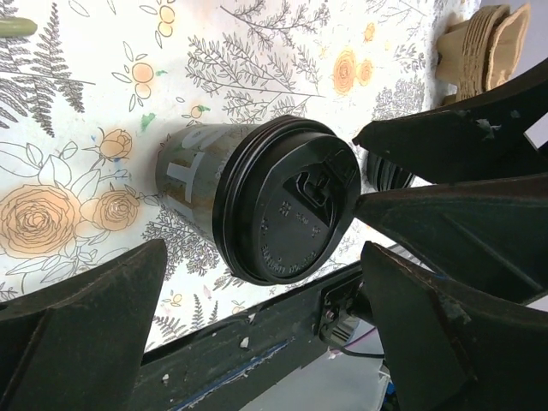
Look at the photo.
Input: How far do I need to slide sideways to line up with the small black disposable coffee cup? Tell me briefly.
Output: About 0.2 cm to the right.
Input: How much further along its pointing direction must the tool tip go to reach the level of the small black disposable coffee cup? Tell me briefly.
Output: 1.3 cm or so.
